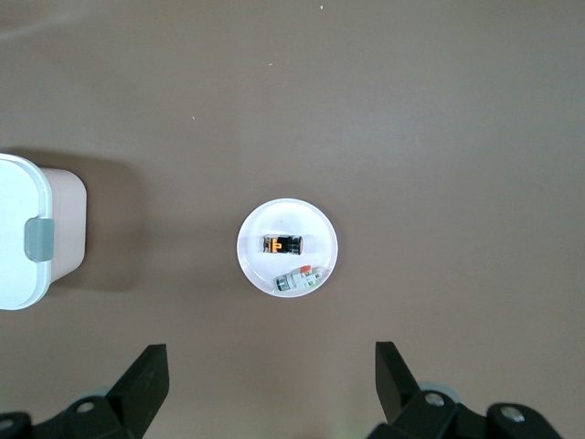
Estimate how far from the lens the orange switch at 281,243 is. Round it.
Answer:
around 0.63 meters
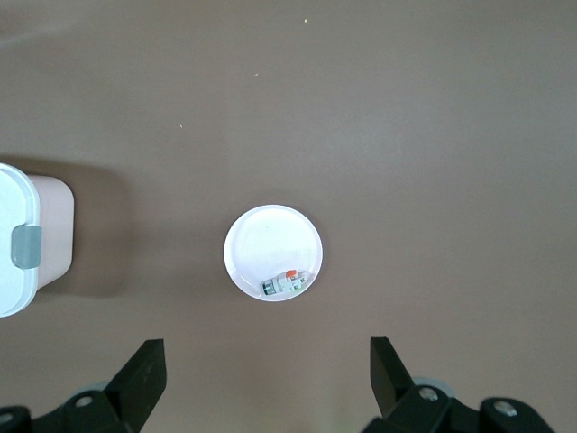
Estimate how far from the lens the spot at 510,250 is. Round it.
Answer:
around 0.67 meters
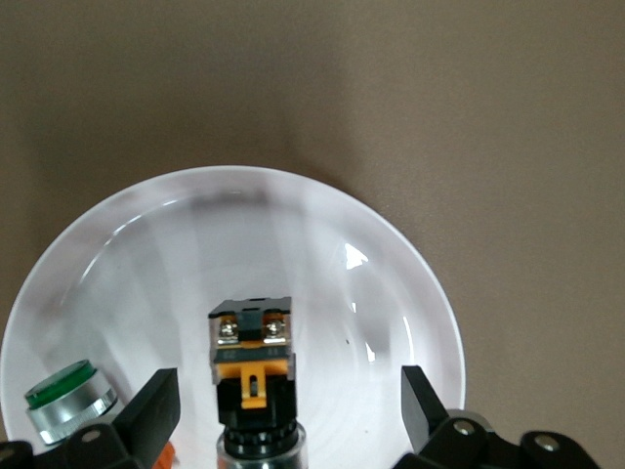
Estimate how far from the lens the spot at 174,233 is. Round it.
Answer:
around 0.15 meters
